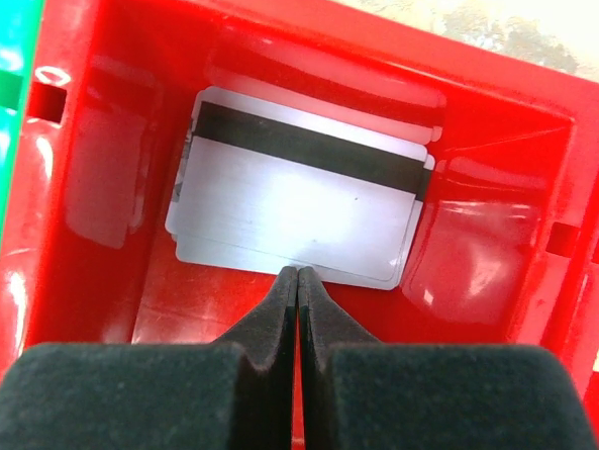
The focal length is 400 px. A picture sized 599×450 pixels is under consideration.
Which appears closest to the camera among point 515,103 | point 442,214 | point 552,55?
point 515,103

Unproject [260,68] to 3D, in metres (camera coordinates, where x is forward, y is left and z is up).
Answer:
(0.113, 0.011, 0.044)

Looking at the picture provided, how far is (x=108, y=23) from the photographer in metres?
0.084

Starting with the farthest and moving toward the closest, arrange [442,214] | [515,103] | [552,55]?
[552,55] → [442,214] → [515,103]

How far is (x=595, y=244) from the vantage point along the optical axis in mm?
91

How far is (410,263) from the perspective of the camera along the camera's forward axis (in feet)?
0.487

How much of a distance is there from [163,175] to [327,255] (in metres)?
0.066

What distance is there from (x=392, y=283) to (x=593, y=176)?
2.98 inches

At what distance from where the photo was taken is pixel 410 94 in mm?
103

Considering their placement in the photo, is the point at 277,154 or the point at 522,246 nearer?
the point at 522,246

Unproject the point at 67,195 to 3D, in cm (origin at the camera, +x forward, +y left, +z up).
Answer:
(8.6, 5.0, 0.6)

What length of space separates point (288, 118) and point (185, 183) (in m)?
0.043

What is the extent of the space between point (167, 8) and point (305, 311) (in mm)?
76

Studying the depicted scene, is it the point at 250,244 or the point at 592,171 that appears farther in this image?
the point at 250,244

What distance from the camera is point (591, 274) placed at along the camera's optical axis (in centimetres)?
9.1

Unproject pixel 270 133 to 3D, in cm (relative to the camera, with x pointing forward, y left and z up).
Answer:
(13.9, 1.0, 3.2)

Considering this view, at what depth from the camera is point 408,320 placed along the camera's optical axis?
0.141 metres

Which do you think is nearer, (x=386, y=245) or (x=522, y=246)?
(x=522, y=246)

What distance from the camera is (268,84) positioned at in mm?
127

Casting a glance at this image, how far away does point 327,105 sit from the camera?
13.4 centimetres

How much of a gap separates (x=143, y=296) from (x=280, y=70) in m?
0.096

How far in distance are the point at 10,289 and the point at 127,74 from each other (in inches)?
2.21

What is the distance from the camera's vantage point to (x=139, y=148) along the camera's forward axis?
4.59 inches
